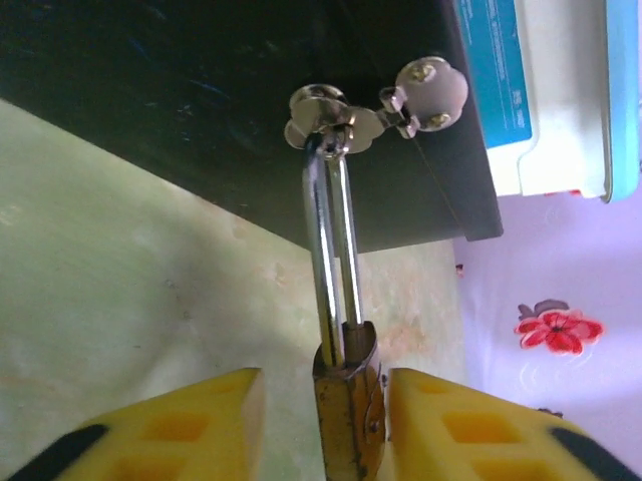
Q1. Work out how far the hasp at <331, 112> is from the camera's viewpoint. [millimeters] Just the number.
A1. 73

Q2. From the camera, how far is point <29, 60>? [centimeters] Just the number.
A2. 6.9

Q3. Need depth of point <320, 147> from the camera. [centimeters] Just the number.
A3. 7.6

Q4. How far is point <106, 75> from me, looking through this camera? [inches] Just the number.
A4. 2.8

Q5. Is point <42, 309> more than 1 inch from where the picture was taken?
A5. Yes.

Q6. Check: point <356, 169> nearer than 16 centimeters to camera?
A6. Yes.

